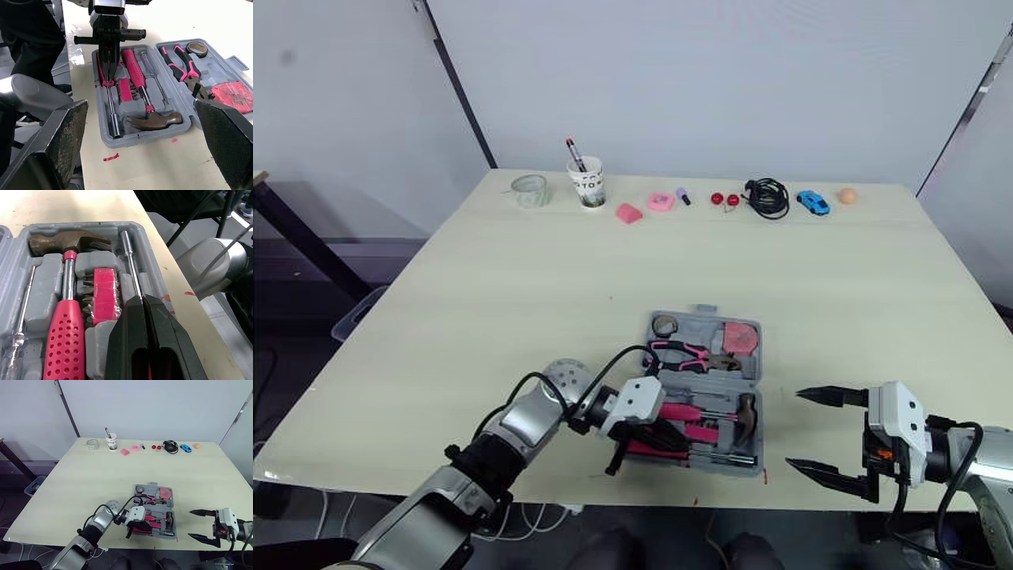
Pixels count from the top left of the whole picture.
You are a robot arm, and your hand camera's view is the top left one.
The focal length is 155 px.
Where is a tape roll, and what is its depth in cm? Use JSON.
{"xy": [196, 48], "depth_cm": 32.1}
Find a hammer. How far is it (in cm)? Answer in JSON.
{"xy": [153, 121], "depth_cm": 20.4}
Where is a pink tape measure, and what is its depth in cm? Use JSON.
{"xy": [233, 97], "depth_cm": 22.6}
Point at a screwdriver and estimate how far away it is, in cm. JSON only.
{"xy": [152, 75], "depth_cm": 26.9}
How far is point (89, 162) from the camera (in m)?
0.192
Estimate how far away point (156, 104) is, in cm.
22.7
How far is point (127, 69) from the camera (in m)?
0.279
